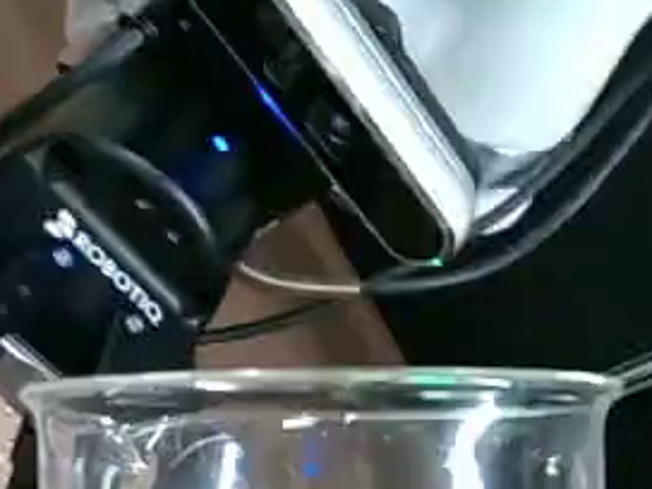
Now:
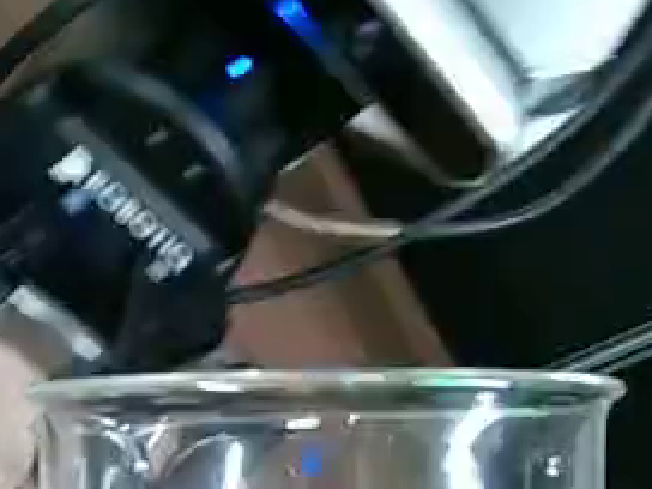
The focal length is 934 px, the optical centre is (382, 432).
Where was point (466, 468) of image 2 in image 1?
moved
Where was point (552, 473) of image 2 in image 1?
moved
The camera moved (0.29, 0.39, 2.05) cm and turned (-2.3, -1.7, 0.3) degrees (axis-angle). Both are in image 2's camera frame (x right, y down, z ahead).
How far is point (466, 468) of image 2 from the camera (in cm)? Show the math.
Same point in image 1: it moved, so can't triangulate
Depth by eye ≈ 11.9 cm
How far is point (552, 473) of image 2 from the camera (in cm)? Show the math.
Same point in image 1: it moved, so can't triangulate
Depth by eye ≈ 12.3 cm
